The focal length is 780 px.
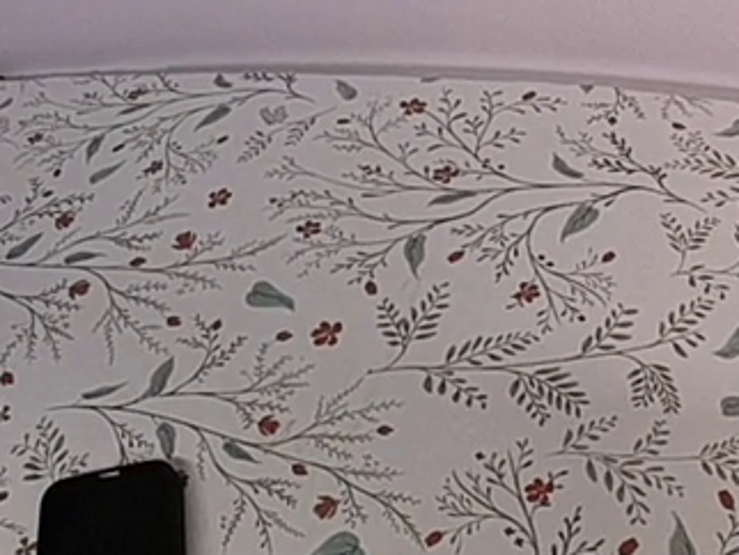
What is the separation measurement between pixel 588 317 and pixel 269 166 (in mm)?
236

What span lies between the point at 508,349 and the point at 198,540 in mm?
176

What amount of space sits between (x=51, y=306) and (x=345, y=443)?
22.2 cm

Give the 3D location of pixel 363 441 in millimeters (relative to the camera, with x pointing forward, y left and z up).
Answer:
(365, 2, -77)

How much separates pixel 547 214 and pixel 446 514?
0.621ft

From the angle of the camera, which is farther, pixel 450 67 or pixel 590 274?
pixel 450 67

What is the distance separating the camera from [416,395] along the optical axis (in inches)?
14.83

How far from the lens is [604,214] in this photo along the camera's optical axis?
1.424 feet

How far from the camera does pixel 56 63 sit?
684mm

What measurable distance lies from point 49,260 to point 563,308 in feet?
1.085

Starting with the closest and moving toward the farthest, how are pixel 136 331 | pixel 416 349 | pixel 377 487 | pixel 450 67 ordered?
pixel 377 487
pixel 416 349
pixel 136 331
pixel 450 67

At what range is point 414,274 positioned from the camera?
0.428 metres

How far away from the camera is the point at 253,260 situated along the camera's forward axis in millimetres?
457

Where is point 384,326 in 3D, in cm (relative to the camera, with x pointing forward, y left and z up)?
(40.8, -0.8, -2.6)

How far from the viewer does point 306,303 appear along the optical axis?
0.428 meters

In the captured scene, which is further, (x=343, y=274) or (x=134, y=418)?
(x=343, y=274)

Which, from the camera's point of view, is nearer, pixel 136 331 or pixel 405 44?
pixel 136 331

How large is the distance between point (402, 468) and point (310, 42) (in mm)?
363

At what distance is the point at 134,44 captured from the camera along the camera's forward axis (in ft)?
2.090

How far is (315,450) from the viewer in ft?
1.203

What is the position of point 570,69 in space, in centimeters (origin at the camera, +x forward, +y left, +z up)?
(53.8, -14.5, 14.8)

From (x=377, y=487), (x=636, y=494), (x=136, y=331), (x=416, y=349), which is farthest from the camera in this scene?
(x=136, y=331)

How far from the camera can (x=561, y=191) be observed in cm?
45.2
